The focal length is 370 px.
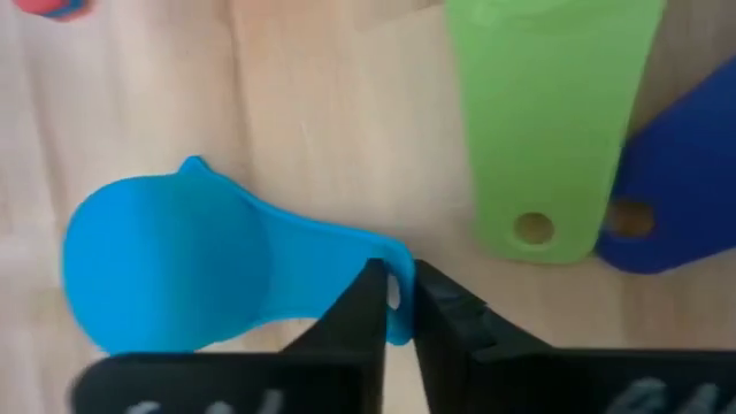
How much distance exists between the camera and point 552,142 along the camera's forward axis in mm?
89

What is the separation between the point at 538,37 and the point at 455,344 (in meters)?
0.068

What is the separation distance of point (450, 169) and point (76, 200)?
7.44 inches

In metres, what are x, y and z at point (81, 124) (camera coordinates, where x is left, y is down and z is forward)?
(0.139, -0.042, 0.181)

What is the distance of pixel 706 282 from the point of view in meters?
0.091

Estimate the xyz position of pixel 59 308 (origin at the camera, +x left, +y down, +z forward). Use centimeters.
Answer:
(16.9, 5.5, 20.5)

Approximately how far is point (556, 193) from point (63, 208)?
229 mm

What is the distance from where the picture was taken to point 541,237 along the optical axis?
3.99 inches

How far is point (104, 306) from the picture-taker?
4.55 inches

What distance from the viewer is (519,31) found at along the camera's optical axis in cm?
8.3

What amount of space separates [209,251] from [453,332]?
0.278 ft

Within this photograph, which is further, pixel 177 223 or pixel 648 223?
pixel 177 223

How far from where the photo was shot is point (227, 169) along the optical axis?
0.482 feet

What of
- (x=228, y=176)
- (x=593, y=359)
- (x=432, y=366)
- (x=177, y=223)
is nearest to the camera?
(x=593, y=359)

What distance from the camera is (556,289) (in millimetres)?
104

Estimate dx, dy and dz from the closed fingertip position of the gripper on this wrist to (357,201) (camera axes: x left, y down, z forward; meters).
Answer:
(0.013, -0.021, 0.017)

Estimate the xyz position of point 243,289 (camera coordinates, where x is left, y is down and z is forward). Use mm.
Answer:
(42, 27, 130)

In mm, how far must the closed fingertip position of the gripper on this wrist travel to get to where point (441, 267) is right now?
15

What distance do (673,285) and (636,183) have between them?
1.16 inches

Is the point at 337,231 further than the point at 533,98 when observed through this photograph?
Yes

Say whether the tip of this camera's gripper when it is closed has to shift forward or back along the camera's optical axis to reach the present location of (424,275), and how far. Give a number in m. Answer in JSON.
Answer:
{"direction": "back", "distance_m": 0.017}

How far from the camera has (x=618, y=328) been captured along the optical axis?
9.9cm

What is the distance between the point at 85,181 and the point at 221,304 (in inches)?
4.68

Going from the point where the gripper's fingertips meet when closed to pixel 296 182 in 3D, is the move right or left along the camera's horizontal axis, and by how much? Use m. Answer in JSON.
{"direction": "left", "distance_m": 0.036}

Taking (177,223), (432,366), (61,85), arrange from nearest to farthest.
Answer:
(432,366) → (177,223) → (61,85)

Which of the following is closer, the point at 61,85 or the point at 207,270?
the point at 207,270

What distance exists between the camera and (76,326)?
20.0cm
